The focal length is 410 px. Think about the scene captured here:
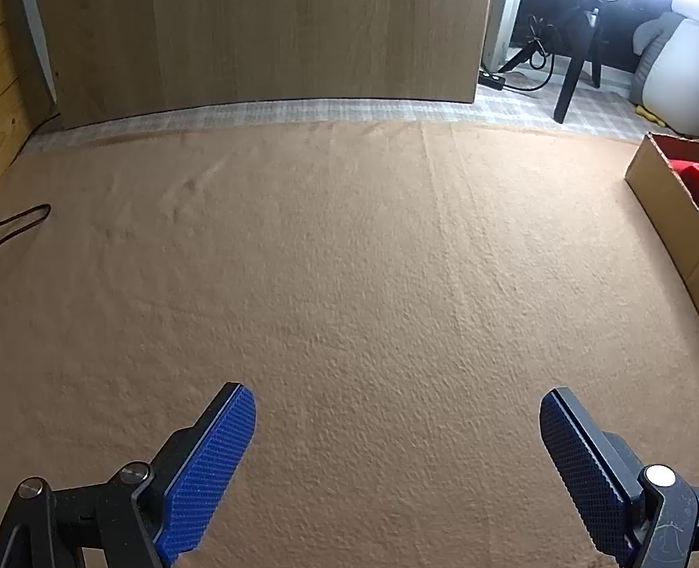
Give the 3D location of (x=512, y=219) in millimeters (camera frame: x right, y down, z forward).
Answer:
(141, -56, 336)

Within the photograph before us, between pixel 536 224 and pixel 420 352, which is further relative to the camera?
pixel 536 224

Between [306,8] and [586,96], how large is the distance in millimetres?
421

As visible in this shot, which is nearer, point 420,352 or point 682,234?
point 420,352

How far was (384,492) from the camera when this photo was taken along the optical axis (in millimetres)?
215

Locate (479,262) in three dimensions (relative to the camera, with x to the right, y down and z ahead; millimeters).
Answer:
(100, -17, 308)

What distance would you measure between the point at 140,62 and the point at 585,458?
21.26 inches

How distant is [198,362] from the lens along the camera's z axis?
0.26m

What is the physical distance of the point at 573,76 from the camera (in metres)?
0.41

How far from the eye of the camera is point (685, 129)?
17.39 inches

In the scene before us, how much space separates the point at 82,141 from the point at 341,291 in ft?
1.33

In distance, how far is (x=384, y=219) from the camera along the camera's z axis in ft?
1.10

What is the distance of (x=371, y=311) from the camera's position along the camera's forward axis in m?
0.28

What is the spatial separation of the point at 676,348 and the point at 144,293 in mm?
430

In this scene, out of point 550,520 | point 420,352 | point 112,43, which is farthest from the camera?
point 112,43

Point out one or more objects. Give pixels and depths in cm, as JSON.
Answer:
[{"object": "tan blanket", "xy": [363, 287], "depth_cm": 29.6}]

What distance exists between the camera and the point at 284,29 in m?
0.39

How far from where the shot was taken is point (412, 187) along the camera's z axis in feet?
1.17
